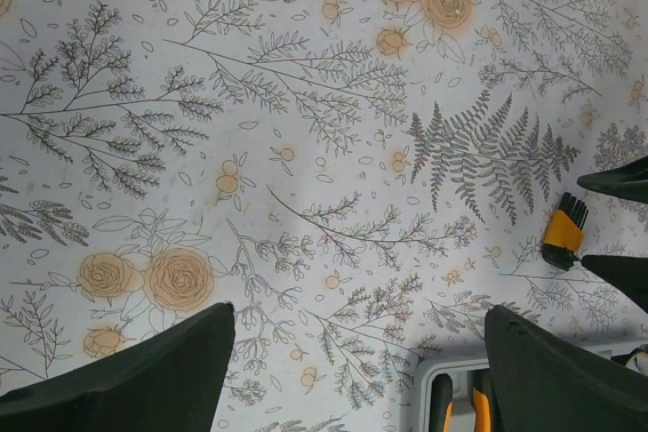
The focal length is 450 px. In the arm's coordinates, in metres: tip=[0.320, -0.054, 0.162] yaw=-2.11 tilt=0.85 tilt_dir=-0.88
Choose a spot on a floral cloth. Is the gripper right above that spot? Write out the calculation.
Floral cloth: pixel (341, 156)
Going straight down, the gripper lands at: (276, 265)
Offset right in the picture ~ 0.044 m
Offset up in the picture ~ 0.072 m
Picture right, in the arm's axes = (cos(yaw), sin(yaw)) = (cos(-2.11), sin(-2.11)) = (-0.513, -0.858)
Picture up, in the arm's axes = (-sin(yaw), cos(yaw)) = (0.858, -0.513)
Move = offset right * picture right + offset up * picture up = 0.044 * (-0.513, -0.858) + 0.072 * (0.858, -0.513) = (0.039, -0.075) m
New position = tip + move = (0.320, -0.054) + (0.039, -0.075) = (0.359, -0.129) m
Length of the move = sqrt(0.039**2 + (-0.075)**2) = 0.085 m
Lined up (within 0.02 m)? 0.085 >= 0.02, so no
